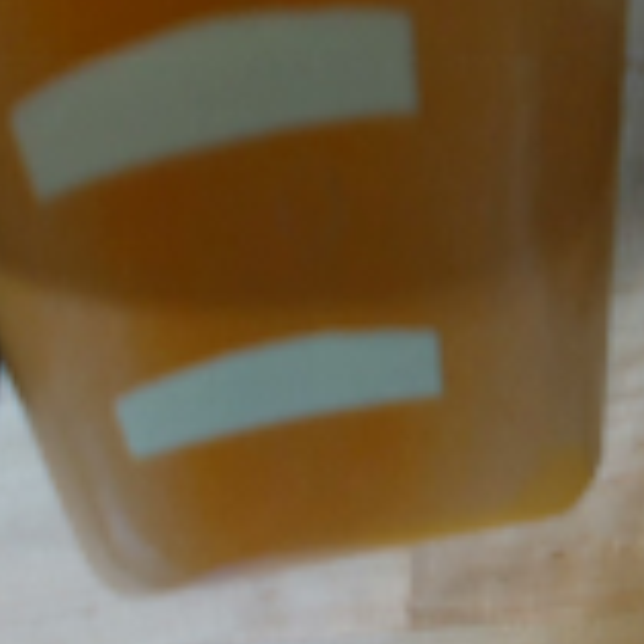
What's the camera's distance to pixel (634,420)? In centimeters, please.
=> About 8.1 cm.
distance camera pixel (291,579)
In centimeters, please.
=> About 9.3 cm.
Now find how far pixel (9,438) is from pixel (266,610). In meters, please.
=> About 0.035 m.
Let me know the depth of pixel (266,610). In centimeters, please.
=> About 9.5 cm.
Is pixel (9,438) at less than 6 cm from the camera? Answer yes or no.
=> No.
